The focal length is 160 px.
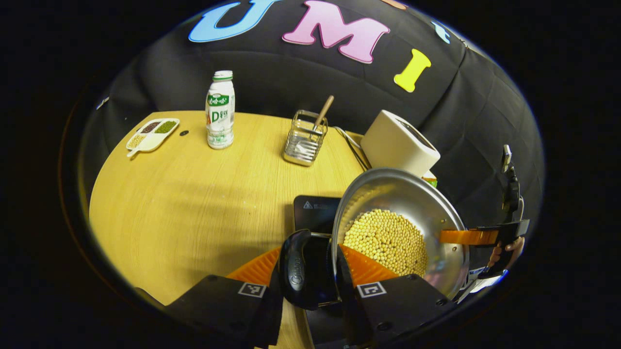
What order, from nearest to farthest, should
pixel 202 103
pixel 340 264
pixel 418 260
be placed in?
pixel 340 264
pixel 418 260
pixel 202 103

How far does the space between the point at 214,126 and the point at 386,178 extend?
0.346 metres

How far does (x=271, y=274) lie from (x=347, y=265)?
0.177ft

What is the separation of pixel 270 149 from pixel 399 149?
31.3cm

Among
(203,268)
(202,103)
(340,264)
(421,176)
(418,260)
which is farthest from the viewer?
(202,103)

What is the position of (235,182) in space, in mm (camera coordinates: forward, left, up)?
(268, 141, -11)

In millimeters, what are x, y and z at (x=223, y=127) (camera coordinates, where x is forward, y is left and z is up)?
(278, 186, 120)

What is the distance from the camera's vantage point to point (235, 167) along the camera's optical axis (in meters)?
0.292

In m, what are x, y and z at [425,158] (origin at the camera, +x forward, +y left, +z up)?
(0.281, -0.261, 0.048)

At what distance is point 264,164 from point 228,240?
0.195 m

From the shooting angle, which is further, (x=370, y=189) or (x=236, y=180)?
(x=236, y=180)

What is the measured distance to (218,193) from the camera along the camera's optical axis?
0.787 ft

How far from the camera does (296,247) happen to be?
0.109m

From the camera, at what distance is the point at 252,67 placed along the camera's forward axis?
0.378 meters

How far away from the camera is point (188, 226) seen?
6.99 inches

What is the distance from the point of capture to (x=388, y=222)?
23.6 centimetres

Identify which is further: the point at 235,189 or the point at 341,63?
the point at 341,63

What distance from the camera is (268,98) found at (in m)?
0.495

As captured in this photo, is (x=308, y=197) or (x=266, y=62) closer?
(x=308, y=197)

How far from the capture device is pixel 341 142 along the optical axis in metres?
0.477

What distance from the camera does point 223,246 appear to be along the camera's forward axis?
0.180m

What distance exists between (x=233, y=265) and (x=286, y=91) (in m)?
0.594

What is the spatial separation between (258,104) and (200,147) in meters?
0.321
